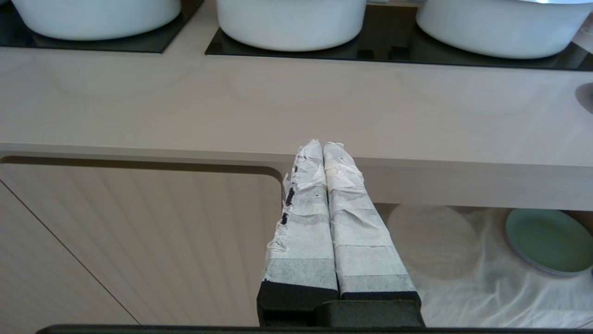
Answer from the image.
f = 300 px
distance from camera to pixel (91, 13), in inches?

21.3 in

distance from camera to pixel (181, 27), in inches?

25.5 in

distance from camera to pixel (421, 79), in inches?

20.8 in

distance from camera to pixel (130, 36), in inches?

23.8 in

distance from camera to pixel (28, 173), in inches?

16.0 in

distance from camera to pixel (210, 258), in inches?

21.4 in

